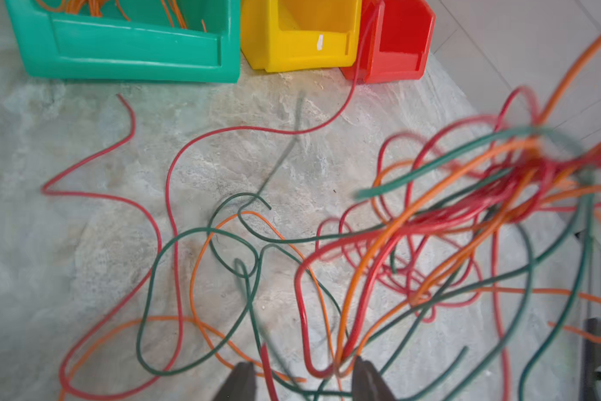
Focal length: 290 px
Determine the axial distance between the fingertips and the red bin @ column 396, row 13. I need it in cm. Round it.
Answer: 37cm
Is the target, the red bin, left or right of where the fingers are?
Answer: right
In the wrist cam view, is the red bin up or down from where the gripper points, and by how much, in cm? Round it.
Answer: up 13cm
